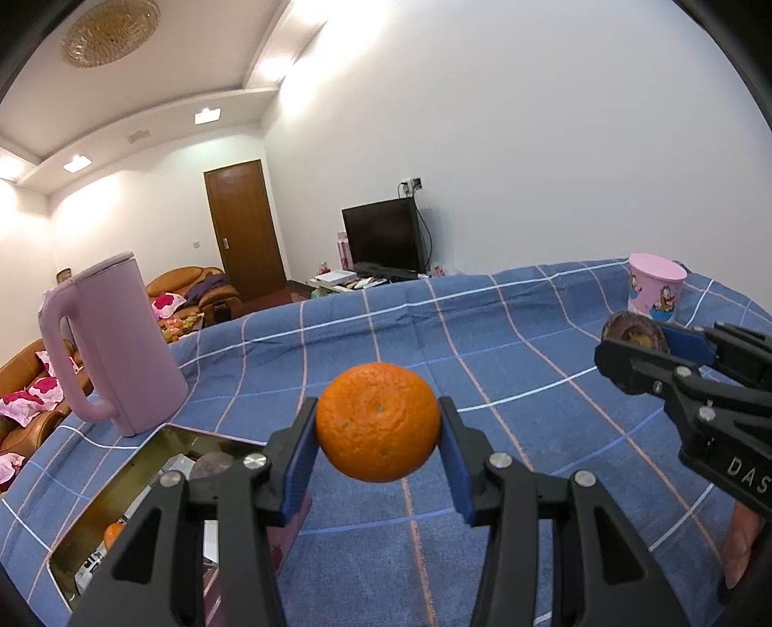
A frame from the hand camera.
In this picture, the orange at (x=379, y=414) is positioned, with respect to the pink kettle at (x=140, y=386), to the right.
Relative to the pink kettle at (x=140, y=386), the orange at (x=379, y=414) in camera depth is closer.
